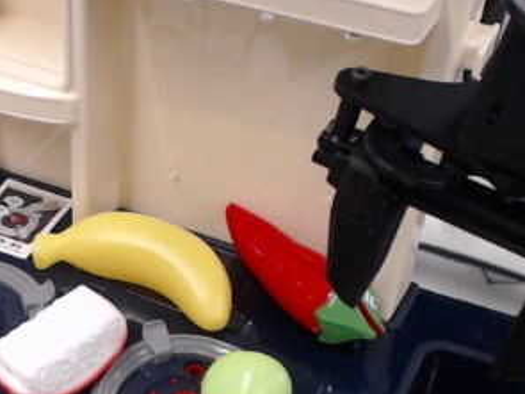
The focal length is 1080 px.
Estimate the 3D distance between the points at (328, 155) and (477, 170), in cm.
4.7
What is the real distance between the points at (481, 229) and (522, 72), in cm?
5.4
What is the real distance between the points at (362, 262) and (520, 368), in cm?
5.5
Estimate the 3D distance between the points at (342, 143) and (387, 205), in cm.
2.2
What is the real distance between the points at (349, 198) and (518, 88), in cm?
5.9
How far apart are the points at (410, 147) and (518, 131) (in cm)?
4.4
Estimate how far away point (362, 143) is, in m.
0.300
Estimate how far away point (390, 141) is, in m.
0.297
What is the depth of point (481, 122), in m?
0.270
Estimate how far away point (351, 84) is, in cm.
29.3
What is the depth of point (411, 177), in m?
0.300
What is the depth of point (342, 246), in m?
0.319
